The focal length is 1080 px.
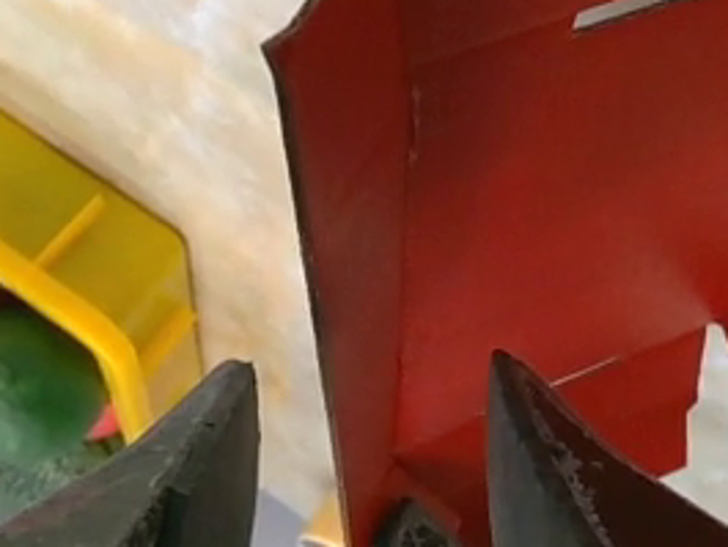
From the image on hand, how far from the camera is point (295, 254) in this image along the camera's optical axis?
404 millimetres

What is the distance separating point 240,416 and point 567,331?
0.287 ft

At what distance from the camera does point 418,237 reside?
15.2cm

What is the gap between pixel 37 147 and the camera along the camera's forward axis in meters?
0.46

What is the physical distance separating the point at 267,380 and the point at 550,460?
1.459 feet

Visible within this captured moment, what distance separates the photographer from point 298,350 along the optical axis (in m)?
0.48

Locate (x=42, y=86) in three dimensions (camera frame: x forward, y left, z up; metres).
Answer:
(0.425, 0.126, 0.074)

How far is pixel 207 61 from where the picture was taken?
1.076ft

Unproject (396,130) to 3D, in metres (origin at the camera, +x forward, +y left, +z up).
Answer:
(0.130, -0.004, 0.017)

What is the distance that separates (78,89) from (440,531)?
0.25m

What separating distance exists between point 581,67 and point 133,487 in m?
0.08

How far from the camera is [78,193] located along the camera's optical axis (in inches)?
17.82

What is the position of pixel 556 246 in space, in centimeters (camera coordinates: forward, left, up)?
(16.9, -3.0, 0.4)

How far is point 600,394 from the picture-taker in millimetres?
216

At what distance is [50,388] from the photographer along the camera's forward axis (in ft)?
1.40

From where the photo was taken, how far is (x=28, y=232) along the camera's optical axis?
0.44 metres

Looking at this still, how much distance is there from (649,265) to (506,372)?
0.06 meters

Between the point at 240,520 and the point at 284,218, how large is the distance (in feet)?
0.86
